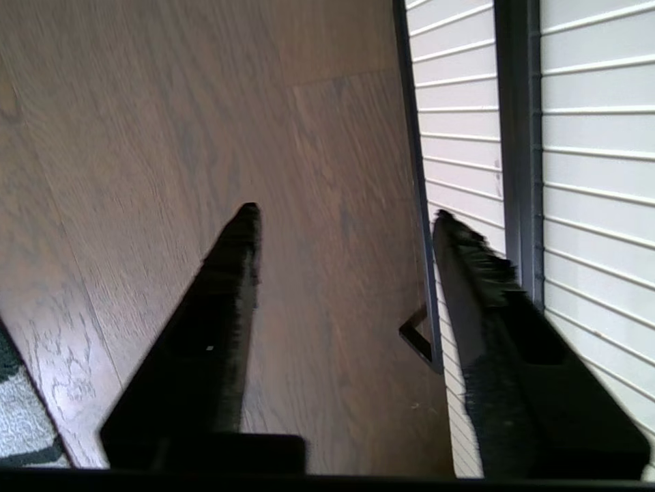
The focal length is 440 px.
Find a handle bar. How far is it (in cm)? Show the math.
Position in the image: (518, 136)
Opposite edges: (502, 154), (541, 153)
Span in pixels = √((541 − 502)² + (154 − 153)²) = 39 px
Actual span ≈ 2.3 cm
Depth = focal length × actual span / span in pixels = 440 × 2.3 / 39 = 25.9 cm
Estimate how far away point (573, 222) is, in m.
0.254
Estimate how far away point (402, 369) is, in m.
0.629
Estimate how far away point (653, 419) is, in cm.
23.5
